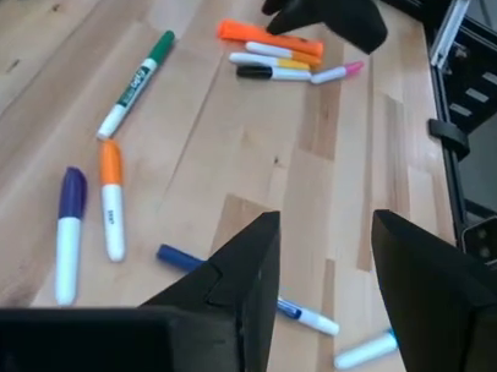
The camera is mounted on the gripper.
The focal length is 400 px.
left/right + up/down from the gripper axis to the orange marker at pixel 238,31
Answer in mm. left by 70, up by 42
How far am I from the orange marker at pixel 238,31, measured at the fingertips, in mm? 349
